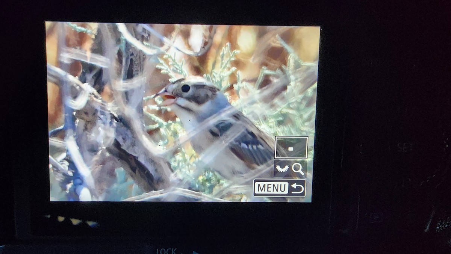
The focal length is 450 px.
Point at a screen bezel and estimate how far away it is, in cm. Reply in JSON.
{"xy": [187, 212], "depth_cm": 10.7}
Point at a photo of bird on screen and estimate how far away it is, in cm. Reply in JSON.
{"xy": [178, 109], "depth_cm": 10.4}
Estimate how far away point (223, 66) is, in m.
0.10
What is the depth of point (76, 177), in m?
0.10
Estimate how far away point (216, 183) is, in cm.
10.7
